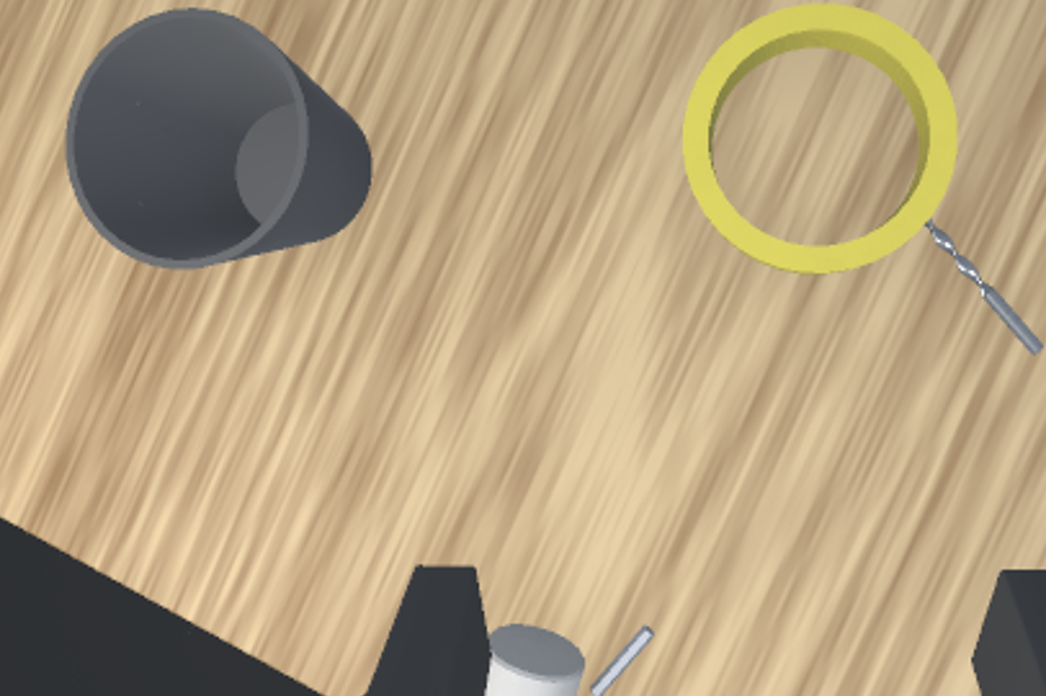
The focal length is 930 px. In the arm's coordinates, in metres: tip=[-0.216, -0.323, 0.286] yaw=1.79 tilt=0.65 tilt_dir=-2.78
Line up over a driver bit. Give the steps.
Driver bit: pixel (622, 661)
Spot straight below the gripper: (752, 422)
Error right in the image ≈ -0.048 m
Error up in the image ≈ -0.089 m
Image right, in the arm's axes = (cos(yaw), sin(yaw)) = (cos(1.79), sin(1.79)) = (-0.217, 0.976)
Image up, in the arm's axes = (-sin(yaw), cos(yaw)) = (-0.976, -0.217)
Move = error right × image right + error up × image up = -0.048 × (-0.217, 0.976) + (-0.089) × (-0.976, -0.217) = (0.097, -0.028) m
Target = tip + move = (-0.216, -0.323) + (0.097, -0.028) = (-0.119, -0.351) m
Distance to move = √(0.097² + (-0.028)²) = 0.101 m
Already lined up (within 0.02 m)? 0.101 ≥ 0.02, so no
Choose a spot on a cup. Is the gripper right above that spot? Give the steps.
Cup: pixel (209, 145)
Spot straight below the gripper: (752, 422)
Error right in the image ≈ -0.208 m
Error up in the image ≈ 0.104 m
Image right, in the arm's axes = (cos(yaw), sin(yaw)) = (cos(1.79), sin(1.79)) = (-0.217, 0.976)
Image up, in the arm's axes = (-sin(yaw), cos(yaw)) = (-0.976, -0.217)
Move = error right × image right + error up × image up = -0.208 × (-0.217, 0.976) + 0.104 × (-0.976, -0.217) = (-0.056, -0.226) m
Target = tip + move = (-0.216, -0.323) + (-0.056, -0.226) = (-0.272, -0.549) m
Distance to move = √((-0.056)² + (-0.226)²) = 0.233 m
Lined up (within 0.02 m)? 0.233 ≥ 0.02, so no
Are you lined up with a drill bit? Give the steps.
Drill bit: pixel (988, 292)
Spot straight below the gripper: (752, 422)
Error right in the image ≈ 0.083 m
Error up in the image ≈ 0.048 m
Image right, in the arm's axes = (cos(yaw), sin(yaw)) = (cos(1.79), sin(1.79)) = (-0.217, 0.976)
Image up, in the arm's axes = (-sin(yaw), cos(yaw)) = (-0.976, -0.217)
Move = error right × image right + error up × image up = 0.083 × (-0.217, 0.976) + 0.048 × (-0.976, -0.217) = (-0.065, 0.071) m
Target = tip + move = (-0.216, -0.323) + (-0.065, 0.071) = (-0.281, -0.252) m
Distance to move = √((-0.065)² + 0.071²) = 0.096 m
Lined up (within 0.02 m)? 0.096 ≥ 0.02, so no
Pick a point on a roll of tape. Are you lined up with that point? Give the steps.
Roll of tape: pixel (856, 42)
Spot straight below the gripper: (752, 422)
Error right in the image ≈ 0.037 m
Error up in the image ≈ 0.137 m
Image right, in the arm's axes = (cos(yaw), sin(yaw)) = (cos(1.79), sin(1.79)) = (-0.217, 0.976)
Image up, in the arm's axes = (-sin(yaw), cos(yaw)) = (-0.976, -0.217)
Move = error right × image right + error up × image up = 0.037 × (-0.217, 0.976) + 0.137 × (-0.976, -0.217) = (-0.142, 0.006) m
Target = tip + move = (-0.216, -0.323) + (-0.142, 0.006) = (-0.358, -0.317) m
Distance to move = √((-0.142)² + 0.006²) = 0.142 m
Lined up (within 0.02 m)? 0.142 ≥ 0.02, so no
